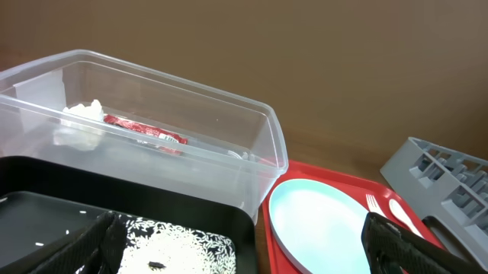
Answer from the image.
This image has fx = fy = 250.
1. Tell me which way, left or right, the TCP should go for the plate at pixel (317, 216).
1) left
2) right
2
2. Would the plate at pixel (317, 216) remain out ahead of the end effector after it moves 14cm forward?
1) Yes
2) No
1
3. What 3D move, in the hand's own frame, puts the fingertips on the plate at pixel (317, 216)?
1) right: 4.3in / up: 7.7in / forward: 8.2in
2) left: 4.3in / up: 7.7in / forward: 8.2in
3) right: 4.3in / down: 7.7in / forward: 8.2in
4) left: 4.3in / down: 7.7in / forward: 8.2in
3
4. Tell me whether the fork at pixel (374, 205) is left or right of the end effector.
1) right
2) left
1
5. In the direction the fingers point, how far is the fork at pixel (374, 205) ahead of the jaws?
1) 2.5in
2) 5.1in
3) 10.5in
3
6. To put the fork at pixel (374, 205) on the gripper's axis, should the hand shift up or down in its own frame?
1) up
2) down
2
